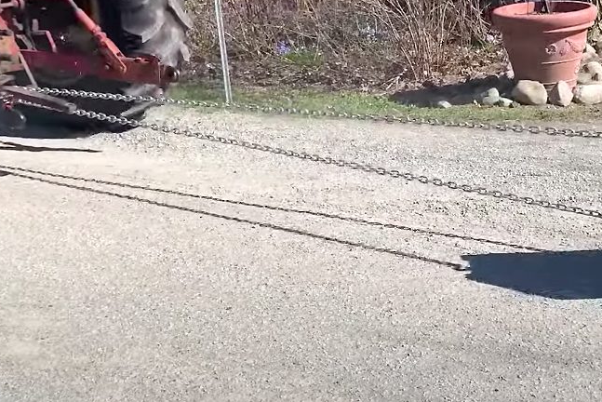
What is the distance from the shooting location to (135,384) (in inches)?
173

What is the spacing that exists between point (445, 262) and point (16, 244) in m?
2.13

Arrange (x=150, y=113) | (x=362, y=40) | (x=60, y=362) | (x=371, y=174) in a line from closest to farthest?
1. (x=60, y=362)
2. (x=371, y=174)
3. (x=150, y=113)
4. (x=362, y=40)

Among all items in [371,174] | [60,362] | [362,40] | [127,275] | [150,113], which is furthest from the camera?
[362,40]

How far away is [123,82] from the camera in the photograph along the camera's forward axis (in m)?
7.75

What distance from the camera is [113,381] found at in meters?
4.43

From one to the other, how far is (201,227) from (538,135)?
257 cm

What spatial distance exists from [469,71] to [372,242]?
4.87 meters

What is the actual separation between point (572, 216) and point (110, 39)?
3424 mm

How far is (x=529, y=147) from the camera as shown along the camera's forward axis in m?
7.20

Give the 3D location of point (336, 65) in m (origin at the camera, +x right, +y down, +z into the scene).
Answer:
(0.32, -1.21, 10.45)

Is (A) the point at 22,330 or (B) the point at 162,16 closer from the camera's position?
(A) the point at 22,330

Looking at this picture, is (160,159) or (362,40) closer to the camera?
(160,159)

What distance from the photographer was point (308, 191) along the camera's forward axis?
21.4ft

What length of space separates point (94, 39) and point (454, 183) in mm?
2507

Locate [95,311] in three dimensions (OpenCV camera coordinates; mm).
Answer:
(-863, 463, 5043)

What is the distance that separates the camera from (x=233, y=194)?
655cm

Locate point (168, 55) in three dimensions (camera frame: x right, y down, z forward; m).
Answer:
(-0.88, -0.97, 7.84)

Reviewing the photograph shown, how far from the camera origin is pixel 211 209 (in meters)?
6.27

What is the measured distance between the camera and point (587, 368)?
13.9 feet

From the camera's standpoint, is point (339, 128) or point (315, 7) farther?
point (315, 7)

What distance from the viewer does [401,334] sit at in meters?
4.63

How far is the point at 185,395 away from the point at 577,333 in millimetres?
1504
